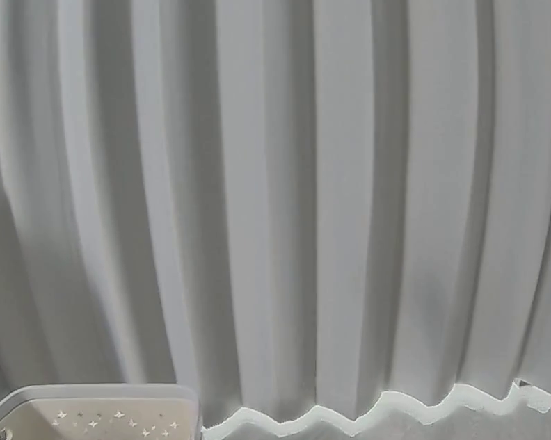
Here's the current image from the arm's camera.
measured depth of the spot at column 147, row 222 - 860 mm
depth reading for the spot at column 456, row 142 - 777 mm
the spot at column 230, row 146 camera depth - 830 mm
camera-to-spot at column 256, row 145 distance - 790 mm
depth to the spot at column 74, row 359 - 869 mm
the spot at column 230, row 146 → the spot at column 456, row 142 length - 501 mm
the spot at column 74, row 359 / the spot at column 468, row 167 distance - 1103 mm
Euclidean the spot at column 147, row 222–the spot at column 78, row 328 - 355 mm
